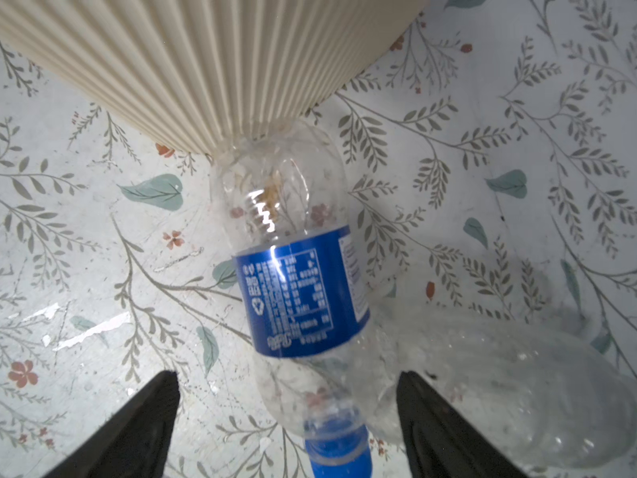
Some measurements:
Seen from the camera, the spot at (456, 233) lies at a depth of 18.6 centimeters.
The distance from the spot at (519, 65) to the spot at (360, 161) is 13.0 centimeters.
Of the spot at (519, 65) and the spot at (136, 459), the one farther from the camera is the spot at (519, 65).
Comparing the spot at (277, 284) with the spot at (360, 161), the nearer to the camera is the spot at (277, 284).
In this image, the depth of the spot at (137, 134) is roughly 13.8 centimeters.
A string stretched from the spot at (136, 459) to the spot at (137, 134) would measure 14.0 centimeters.
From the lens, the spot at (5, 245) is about 12.4 centimeters away.
